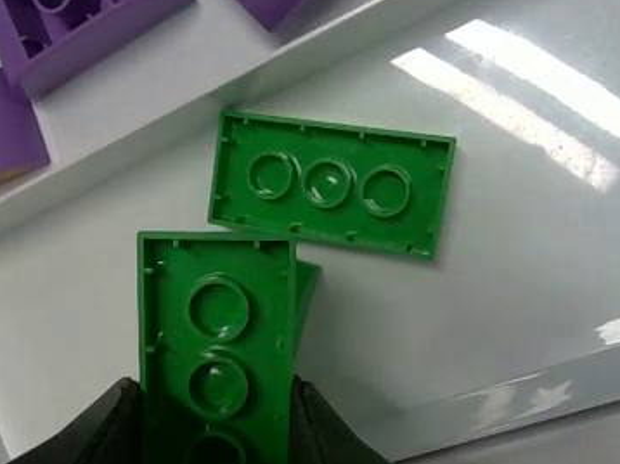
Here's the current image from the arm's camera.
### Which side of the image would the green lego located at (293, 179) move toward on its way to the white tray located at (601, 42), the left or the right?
Right.

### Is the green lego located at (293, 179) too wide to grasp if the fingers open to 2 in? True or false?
False.

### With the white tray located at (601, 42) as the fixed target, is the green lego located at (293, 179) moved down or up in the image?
Up.

